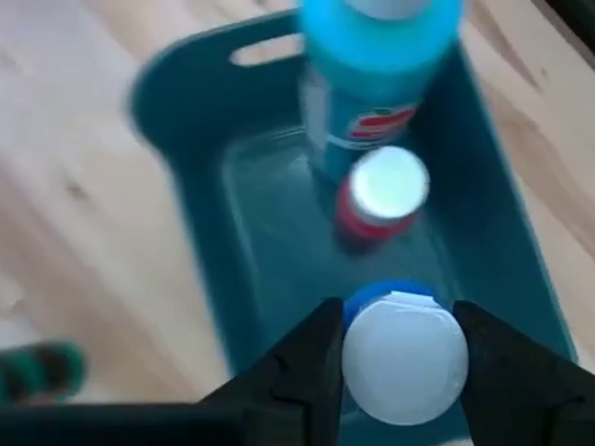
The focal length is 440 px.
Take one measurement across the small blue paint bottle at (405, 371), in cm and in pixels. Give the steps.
True span ≈ 3.2 cm
Edge pixels: (405, 280), (405, 425)
Apparent span = 425 - 280 = 145 px
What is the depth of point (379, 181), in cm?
15.4
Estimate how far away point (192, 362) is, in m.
0.240
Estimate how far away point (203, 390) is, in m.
0.239
